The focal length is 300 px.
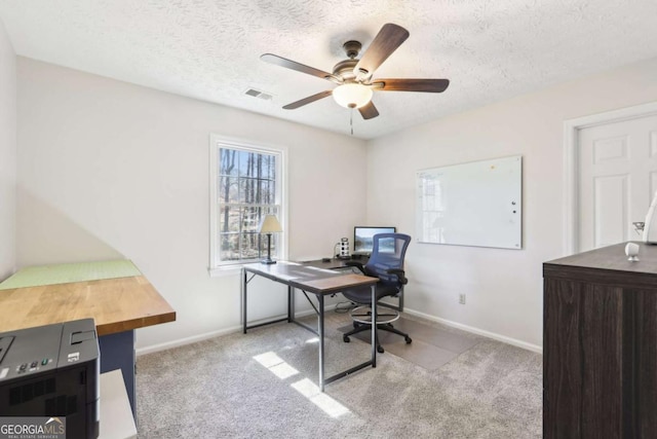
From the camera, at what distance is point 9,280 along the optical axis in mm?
1901

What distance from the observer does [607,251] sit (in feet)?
4.39

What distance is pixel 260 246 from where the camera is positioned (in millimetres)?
3744

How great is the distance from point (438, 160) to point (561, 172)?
1.27m

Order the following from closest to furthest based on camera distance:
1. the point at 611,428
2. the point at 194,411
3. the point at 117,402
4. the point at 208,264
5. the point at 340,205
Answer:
the point at 611,428 → the point at 117,402 → the point at 194,411 → the point at 208,264 → the point at 340,205

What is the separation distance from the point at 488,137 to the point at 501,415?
263 cm

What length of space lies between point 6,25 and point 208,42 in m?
1.25

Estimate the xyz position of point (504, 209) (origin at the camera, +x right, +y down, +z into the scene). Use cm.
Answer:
(184, -11, 318)

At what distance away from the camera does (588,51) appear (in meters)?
2.25

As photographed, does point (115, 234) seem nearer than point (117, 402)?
No

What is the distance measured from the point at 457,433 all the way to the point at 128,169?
10.8 ft

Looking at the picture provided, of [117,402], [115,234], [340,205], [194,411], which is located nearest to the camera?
[117,402]

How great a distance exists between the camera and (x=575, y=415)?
2.77 ft

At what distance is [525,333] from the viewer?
9.93 feet

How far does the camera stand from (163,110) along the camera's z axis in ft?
9.73

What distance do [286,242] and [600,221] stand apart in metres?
3.13

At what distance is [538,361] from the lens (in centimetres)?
272

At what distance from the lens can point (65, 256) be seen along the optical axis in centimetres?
250

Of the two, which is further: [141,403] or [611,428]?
[141,403]

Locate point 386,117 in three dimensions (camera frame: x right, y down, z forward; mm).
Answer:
(703, -1232, 3686)

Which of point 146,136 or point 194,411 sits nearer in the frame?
point 194,411

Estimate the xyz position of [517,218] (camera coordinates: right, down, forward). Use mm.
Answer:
(1918, -10, 3078)

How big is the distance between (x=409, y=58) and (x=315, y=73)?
33.0 inches
